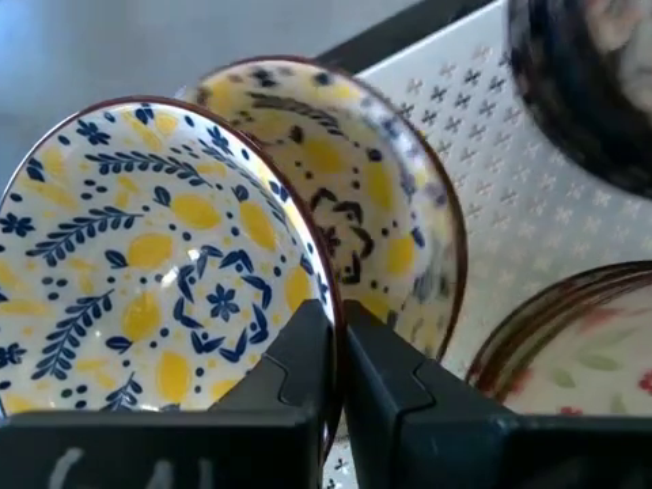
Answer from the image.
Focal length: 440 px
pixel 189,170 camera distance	135 millimeters
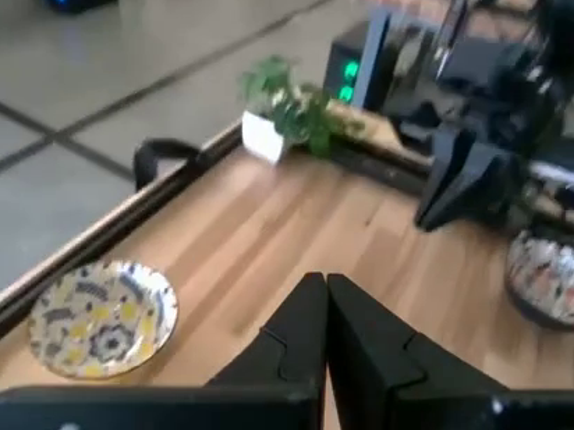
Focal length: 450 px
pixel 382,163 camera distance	687 millimeters
